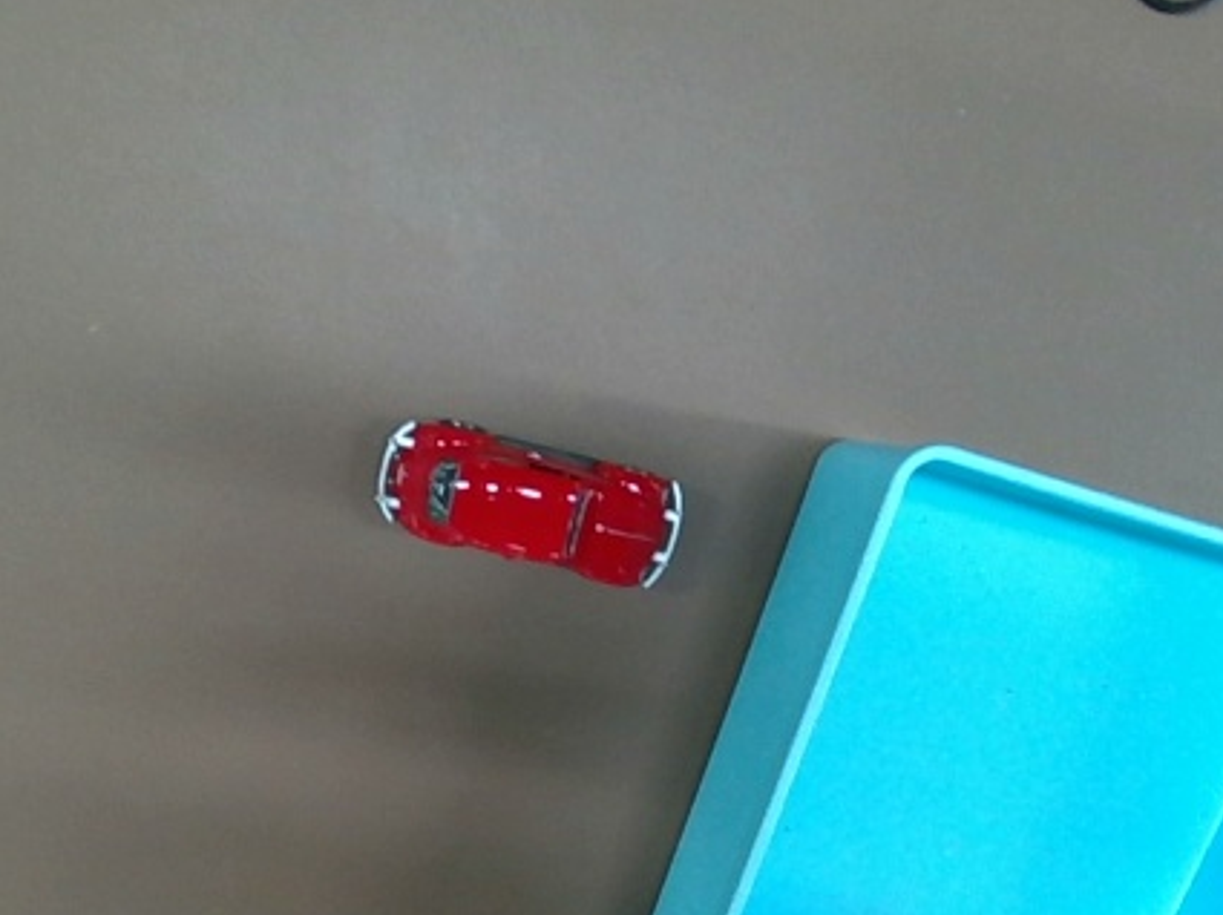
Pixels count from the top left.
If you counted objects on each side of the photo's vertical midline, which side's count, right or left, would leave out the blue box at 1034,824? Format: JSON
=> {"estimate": "left"}
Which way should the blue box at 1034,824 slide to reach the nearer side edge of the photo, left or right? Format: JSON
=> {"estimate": "right"}
